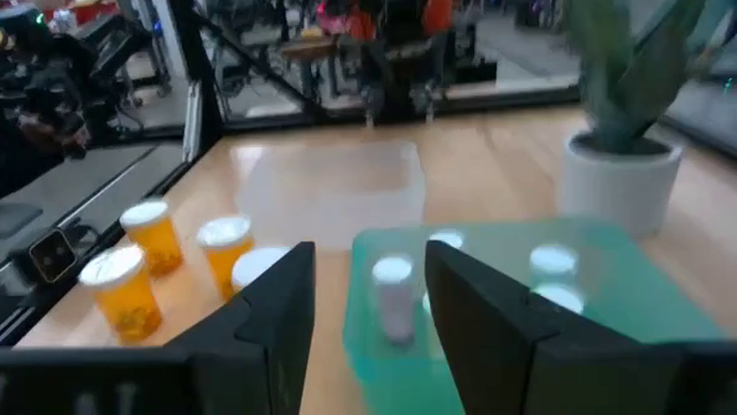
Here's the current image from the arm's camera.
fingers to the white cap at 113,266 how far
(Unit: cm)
27.3
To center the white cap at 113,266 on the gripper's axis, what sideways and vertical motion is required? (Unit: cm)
left by 18.4, down by 10.5
